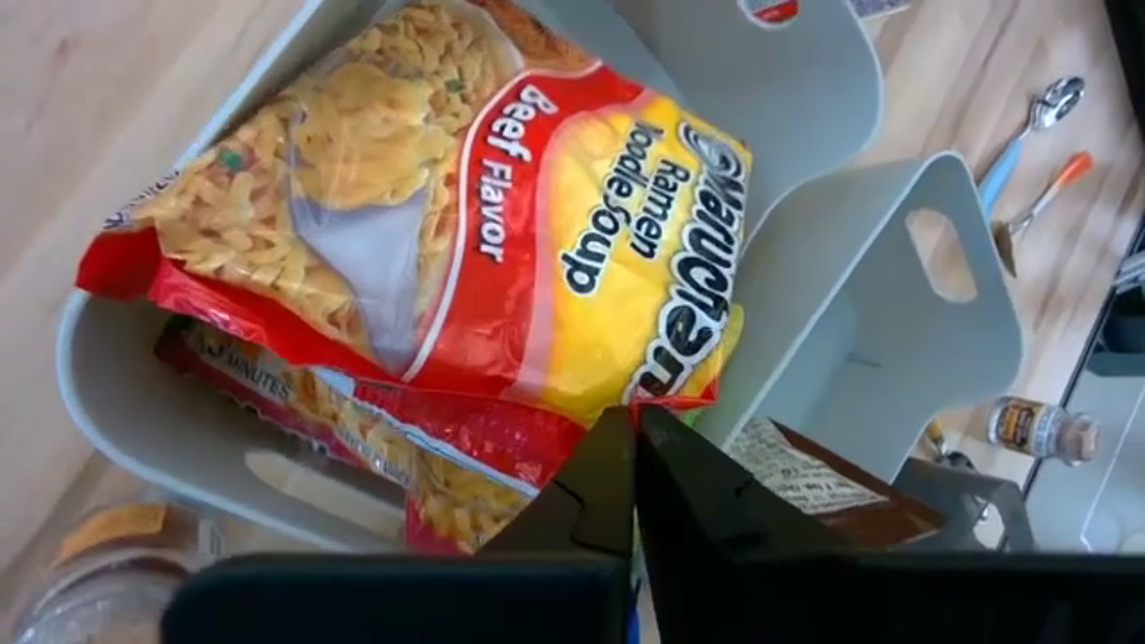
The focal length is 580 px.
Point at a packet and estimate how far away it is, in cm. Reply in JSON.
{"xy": [455, 229], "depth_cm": 10.9}
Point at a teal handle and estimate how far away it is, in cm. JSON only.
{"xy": [992, 185], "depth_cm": 36.6}
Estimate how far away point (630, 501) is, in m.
0.069
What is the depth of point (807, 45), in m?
0.185
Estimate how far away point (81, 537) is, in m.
0.152
